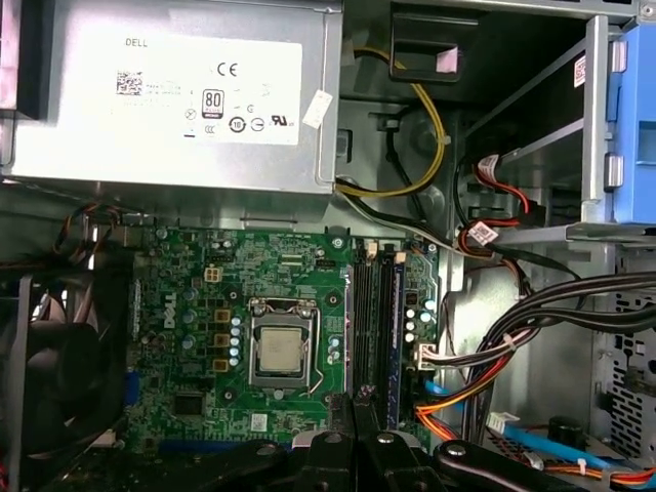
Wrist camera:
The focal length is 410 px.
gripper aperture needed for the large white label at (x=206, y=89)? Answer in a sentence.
The real-world width of the large white label at (x=206, y=89) is close to 4.3cm.
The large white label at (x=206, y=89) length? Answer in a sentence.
Based on the photo, the length of the large white label at (x=206, y=89) is estimated at 7.5cm.
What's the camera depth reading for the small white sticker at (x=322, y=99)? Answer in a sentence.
In camera coordinates, the small white sticker at (x=322, y=99) has a depth of 16.8cm.
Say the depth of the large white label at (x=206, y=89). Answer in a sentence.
Looking through the camera, the large white label at (x=206, y=89) is about 16.5cm away.
